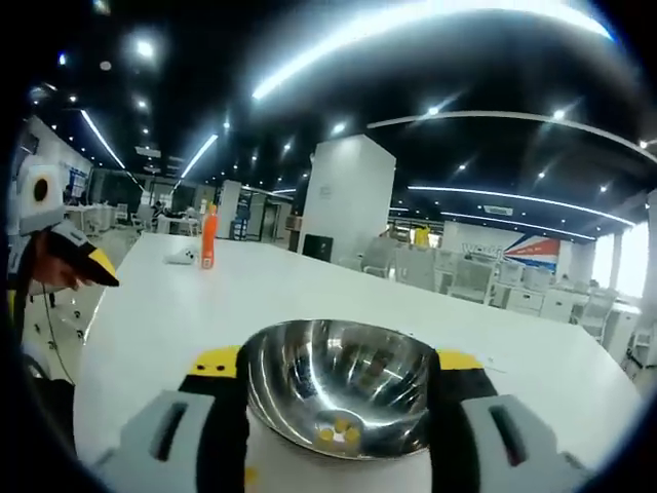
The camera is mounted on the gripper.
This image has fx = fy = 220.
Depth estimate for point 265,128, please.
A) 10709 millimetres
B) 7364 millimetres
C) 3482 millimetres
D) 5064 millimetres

C)

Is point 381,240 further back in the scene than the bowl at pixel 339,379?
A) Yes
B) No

A)

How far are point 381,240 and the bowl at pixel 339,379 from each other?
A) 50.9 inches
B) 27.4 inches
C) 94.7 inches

C)

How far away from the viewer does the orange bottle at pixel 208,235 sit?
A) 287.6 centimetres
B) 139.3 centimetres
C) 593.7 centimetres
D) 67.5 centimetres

D)

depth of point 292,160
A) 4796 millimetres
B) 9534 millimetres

A)

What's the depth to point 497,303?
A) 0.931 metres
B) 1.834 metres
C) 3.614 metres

B)

